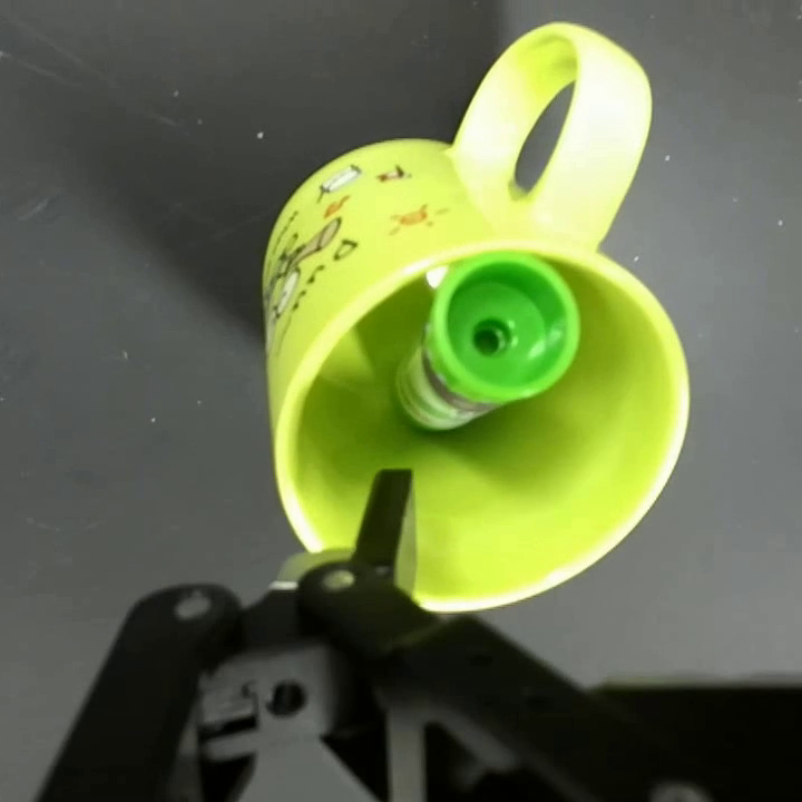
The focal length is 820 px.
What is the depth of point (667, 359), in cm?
16.7
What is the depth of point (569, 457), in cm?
20.1
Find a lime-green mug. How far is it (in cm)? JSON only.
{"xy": [539, 480], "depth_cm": 20.5}
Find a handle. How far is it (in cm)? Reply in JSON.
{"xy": [578, 46], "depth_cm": 16.1}
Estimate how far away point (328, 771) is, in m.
0.337
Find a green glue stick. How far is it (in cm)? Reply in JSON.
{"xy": [495, 354], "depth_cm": 15.6}
